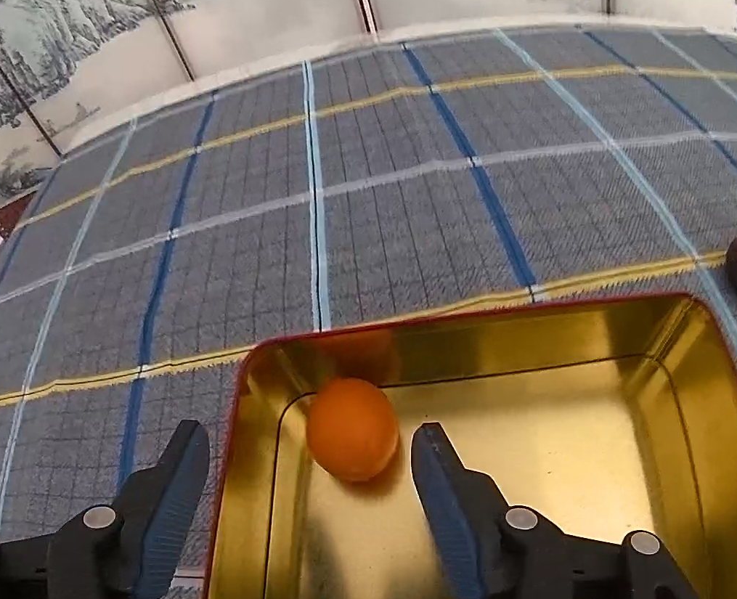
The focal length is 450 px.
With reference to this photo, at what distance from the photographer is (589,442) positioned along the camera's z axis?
156 millimetres

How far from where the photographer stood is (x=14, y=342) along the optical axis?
25.2 cm

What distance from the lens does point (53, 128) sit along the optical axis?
96.6cm

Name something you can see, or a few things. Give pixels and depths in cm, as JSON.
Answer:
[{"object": "gold-lined tin", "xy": [560, 396], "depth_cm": 16.9}, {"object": "orange fruit", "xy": [353, 429], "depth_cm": 14.7}]

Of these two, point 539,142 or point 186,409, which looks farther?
point 539,142

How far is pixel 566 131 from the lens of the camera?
0.276m

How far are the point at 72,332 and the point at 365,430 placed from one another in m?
0.215

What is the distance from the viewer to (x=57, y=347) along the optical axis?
0.239 meters

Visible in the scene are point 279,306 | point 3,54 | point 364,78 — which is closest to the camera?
point 279,306

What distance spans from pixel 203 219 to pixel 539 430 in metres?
0.241

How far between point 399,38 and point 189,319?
14.69 inches

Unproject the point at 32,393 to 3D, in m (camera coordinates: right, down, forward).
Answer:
(-0.211, 0.060, 0.219)

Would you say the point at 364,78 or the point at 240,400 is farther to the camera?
the point at 364,78

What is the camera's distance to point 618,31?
15.03 inches

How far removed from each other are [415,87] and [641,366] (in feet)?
0.921

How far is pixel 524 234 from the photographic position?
227mm

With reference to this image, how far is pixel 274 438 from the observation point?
0.163 metres

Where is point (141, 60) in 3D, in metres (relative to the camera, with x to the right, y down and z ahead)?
(-0.534, -0.598, 0.878)
